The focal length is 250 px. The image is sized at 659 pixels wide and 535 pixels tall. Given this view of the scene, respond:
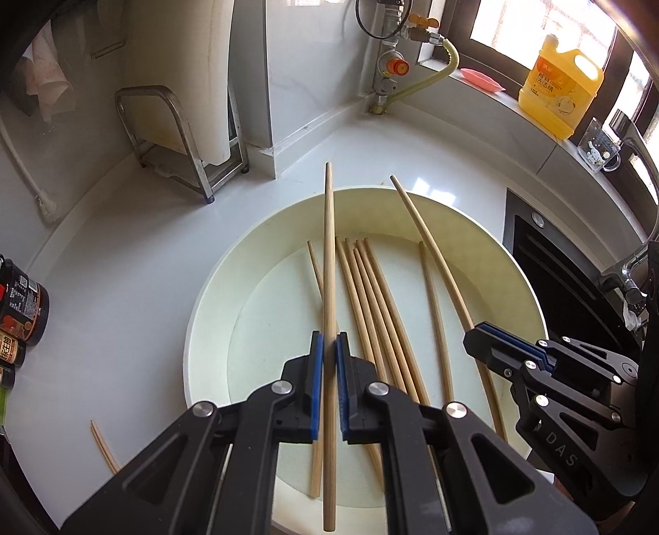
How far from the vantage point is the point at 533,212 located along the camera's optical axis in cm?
35.9

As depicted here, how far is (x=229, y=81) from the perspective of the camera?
8.03 inches

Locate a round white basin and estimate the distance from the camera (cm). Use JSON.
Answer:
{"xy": [523, 288], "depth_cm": 18.5}

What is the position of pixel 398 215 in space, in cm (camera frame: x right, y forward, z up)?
(6.8, 23.6, 6.0)

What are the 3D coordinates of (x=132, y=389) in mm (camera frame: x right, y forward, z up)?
(-204, 183, -118)

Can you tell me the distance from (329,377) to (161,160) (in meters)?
0.40

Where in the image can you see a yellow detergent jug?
(560,91)

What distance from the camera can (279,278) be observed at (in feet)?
0.74

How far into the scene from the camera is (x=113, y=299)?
22.5cm

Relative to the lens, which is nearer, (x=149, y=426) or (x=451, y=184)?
(x=149, y=426)

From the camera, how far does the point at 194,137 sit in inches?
8.17

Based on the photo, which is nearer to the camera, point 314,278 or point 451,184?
point 314,278

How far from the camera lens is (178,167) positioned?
297 millimetres

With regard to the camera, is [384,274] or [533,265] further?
[533,265]

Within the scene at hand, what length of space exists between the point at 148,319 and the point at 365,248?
0.24 meters

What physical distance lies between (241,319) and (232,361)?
3.8 centimetres

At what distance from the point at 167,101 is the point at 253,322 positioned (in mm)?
235

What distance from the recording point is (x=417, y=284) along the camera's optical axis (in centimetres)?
23.5

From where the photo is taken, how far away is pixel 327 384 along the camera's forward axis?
0.11 metres

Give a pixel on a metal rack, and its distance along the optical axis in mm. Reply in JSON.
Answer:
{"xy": [181, 136], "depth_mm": 202}
